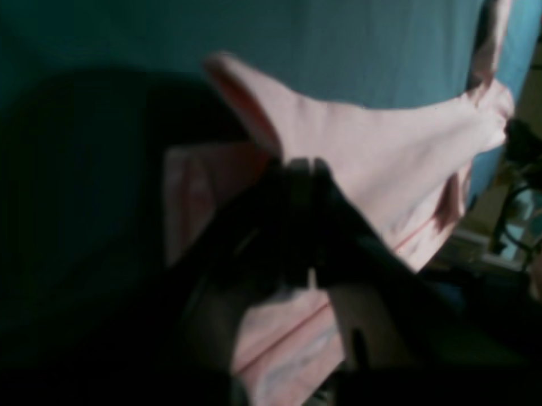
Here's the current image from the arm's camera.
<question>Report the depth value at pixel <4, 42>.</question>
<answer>3.1in</answer>
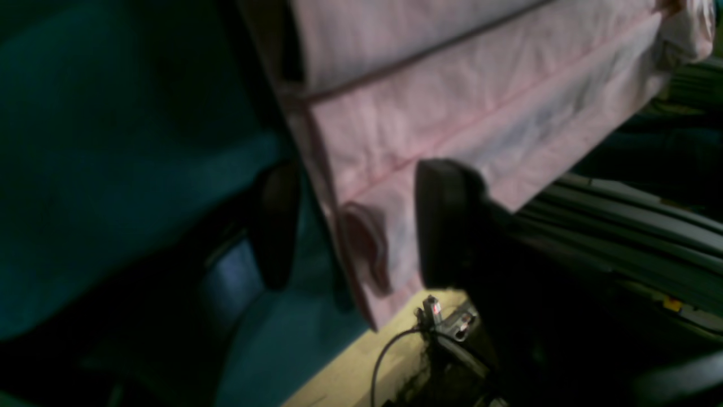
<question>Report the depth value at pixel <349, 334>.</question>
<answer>7.1in</answer>
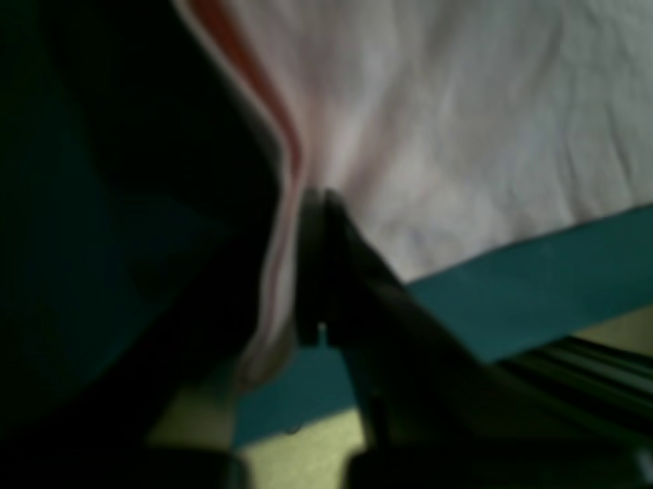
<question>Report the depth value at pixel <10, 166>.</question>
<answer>3.4in</answer>
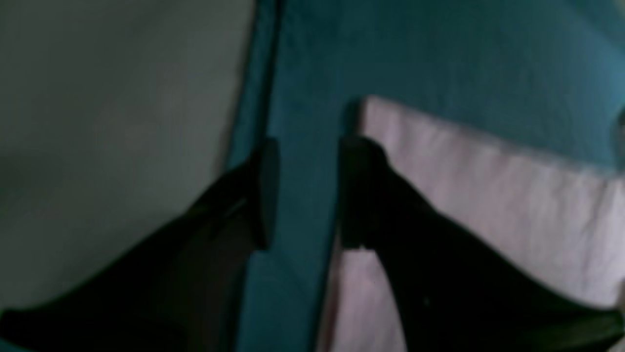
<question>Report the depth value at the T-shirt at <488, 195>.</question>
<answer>10.3in</answer>
